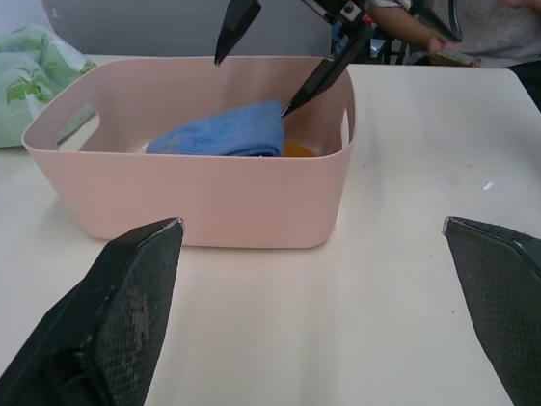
Input: farther from camera: the point at (263, 293) or the point at (445, 157)? Answer in a sentence.
Output: In terms of distance to the camera, between the point at (263, 293) and the point at (445, 157) the larger belongs to the point at (445, 157).
Input: Which is farther away in this picture, the point at (274, 57) or the point at (492, 40)? Answer in a sentence.
Output: Between the point at (274, 57) and the point at (492, 40), the more distant from the lens is the point at (492, 40).
Input: How far is the point at (356, 232) from where the picture was taken (cm)? Answer in a sentence.
Output: From the lens, the point at (356, 232) is about 32.2 cm away.
